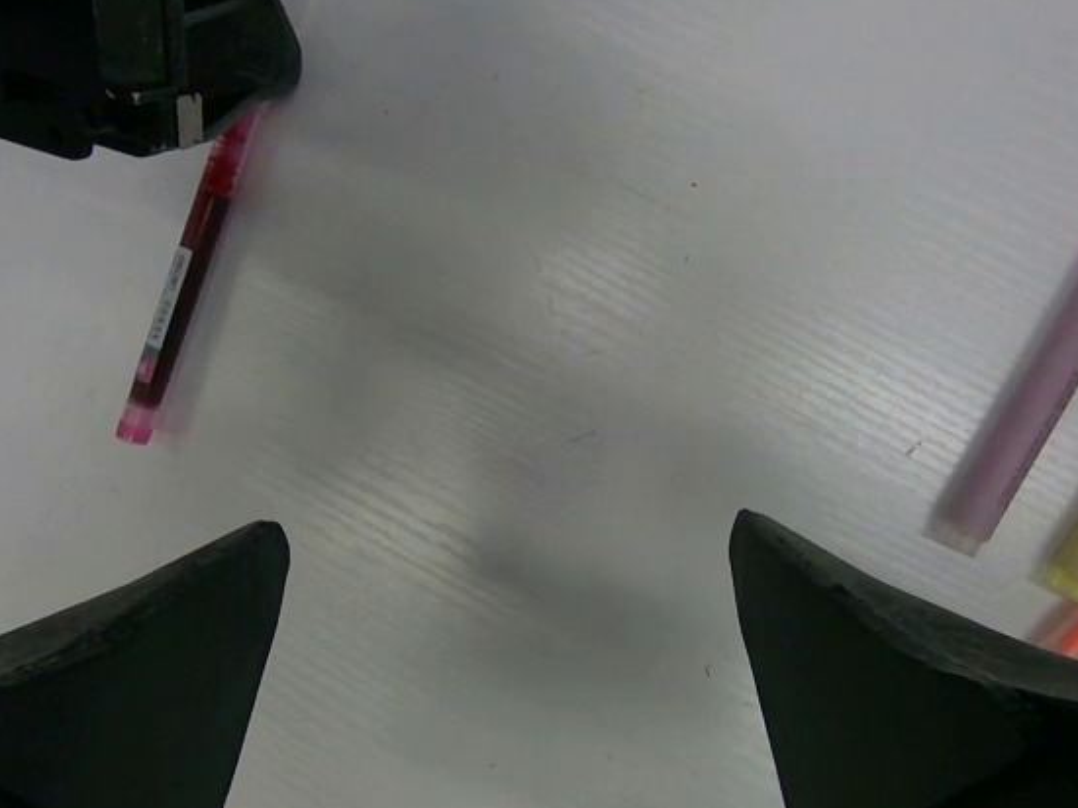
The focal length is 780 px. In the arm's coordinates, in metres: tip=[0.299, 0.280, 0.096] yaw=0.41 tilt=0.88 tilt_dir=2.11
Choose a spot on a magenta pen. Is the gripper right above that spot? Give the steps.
Magenta pen: at (988, 479)
Where the gripper would land: (554, 502)
Error right in the image ≈ 0.111 m
Error up in the image ≈ 0.006 m
Image right, in the arm's axes = (cos(yaw), sin(yaw)) = (cos(0.41), sin(0.41)) = (0.917, 0.399)
Image up, in the arm's axes = (-sin(yaw), cos(yaw)) = (-0.399, 0.917)
Move = error right · image right + error up · image up = 0.111 · (0.917, 0.399) + 0.006 · (-0.399, 0.917) = (0.099, 0.050) m
New position = tip + move = (0.299, 0.280) + (0.099, 0.050) = (0.398, 0.330) m
Distance to move = √(0.099² + 0.050²) = 0.111 m
Lined up (within 0.02 m)? 0.111 ≥ 0.02, so no
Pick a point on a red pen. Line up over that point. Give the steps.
Red pen: at (187, 273)
Where the gripper would land: (554, 502)
Error right in the image ≈ -0.104 m
Error up in the image ≈ 0.066 m
Image right, in the arm's axes = (cos(yaw), sin(yaw)) = (cos(0.41), sin(0.41)) = (0.917, 0.399)
Image up, in the arm's axes = (-sin(yaw), cos(yaw)) = (-0.399, 0.917)
Move = error right · image right + error up · image up = -0.104 · (0.917, 0.399) + 0.066 · (-0.399, 0.917) = (-0.122, 0.019) m
New position = tip + move = (0.299, 0.280) + (-0.122, 0.019) = (0.177, 0.299) m
Distance to move = √((-0.122)² + 0.019²) = 0.123 m
Lined up already (within 0.02 m)? 0.123 ≥ 0.02, so no
